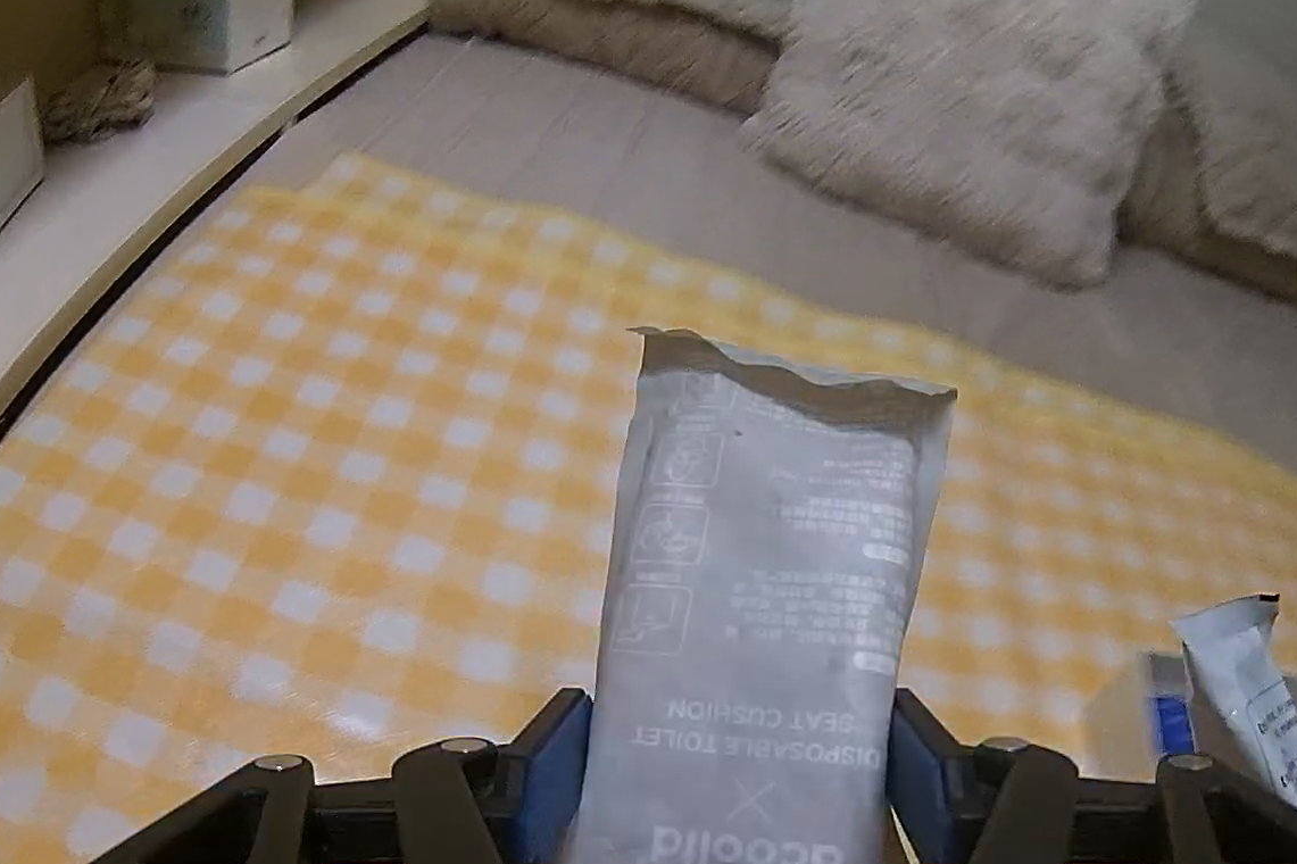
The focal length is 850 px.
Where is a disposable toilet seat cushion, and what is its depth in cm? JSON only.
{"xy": [773, 591], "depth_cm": 14.8}
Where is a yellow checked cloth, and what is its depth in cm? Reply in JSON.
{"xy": [284, 478], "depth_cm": 33.1}
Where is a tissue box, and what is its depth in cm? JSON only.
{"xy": [205, 6], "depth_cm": 47.4}
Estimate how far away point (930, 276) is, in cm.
66.0
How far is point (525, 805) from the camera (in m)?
0.106
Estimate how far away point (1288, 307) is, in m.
0.898
